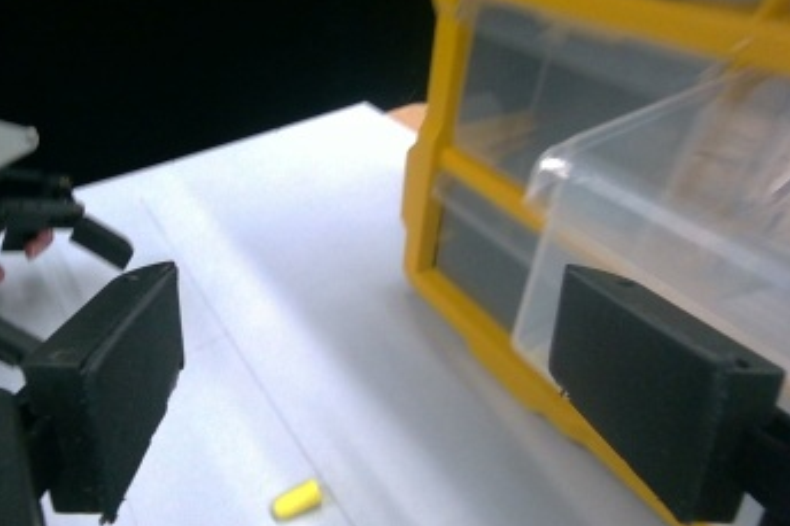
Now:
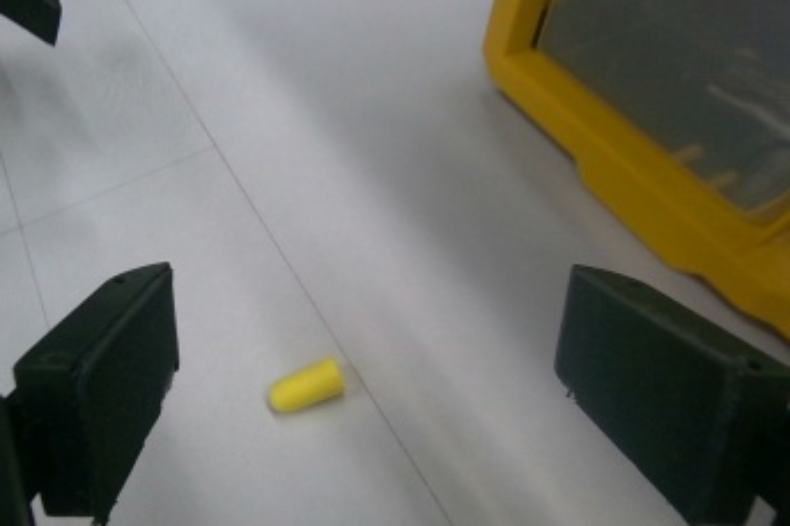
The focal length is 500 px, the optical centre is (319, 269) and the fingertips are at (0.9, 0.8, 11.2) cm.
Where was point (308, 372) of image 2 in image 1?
[297, 489]
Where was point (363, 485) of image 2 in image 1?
out of view
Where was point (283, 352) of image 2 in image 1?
[280, 478]
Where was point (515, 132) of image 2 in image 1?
[428, 319]
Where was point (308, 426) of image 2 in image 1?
out of view
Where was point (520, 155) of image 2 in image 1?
[431, 336]
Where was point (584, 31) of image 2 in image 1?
[465, 255]
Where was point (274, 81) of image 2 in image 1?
[265, 286]
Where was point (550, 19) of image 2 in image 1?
[441, 250]
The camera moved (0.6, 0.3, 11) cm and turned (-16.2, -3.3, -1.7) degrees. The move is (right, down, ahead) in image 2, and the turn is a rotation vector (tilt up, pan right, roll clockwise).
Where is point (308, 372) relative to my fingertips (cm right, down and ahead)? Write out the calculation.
In image 1: (297, 489)
Lens distortion: small
Corrected for the turn = (297, 489) rotated by (16.2, 3.3, 1.7) degrees = (323, 335)
Disparity in y = 335 - 372 = -37 px
Pixels from centre = 335 - 269 = 66 px
Depth = (focal length * move down - pixels from centre * move ahead) / disparity = (500 * 0.3 - 66 * 11) / (-37) = (150 - 726) / (-37) = -576 / (-37) = 15.6 cm
Right of the camera = (x - centre x) * depth / focal length = (308 - 319) * 15.6 / 500 = -0.3 cm
Down from the camera = (y - centre y) * depth / focal length = (372 - 269) * 15.6 / 500 = 3.2 cm
Offset = (right, down, depth) - fingertips = (-0.3, 3.2, 15.6) - (0.9, 0.8, 11.2) = (-1.2, 2.4, 4.4) cm
If I closed now, would that point be between the fingertips? no
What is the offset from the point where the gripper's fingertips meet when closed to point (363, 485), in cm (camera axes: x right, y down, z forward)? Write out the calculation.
In image 1: out of view, so can't triangulate
Depth ~ 15.4 cm
Right of the camera = (x - centre x) * depth / focal length = (363 - 319) * 15.4 / 500 = 1.4 cm
Down from the camera = (y - centre y) * depth / focal length = (485 - 269) * 15.4 / 500 = 6.7 cm
Offset = (right, down, depth) - fingertips = (1.4, 6.7, 15.4) - (0.9, 0.8, 11.2) = (0.5, 5.9, 4.2) cm
If I closed now, would that point be between the fingertips? no
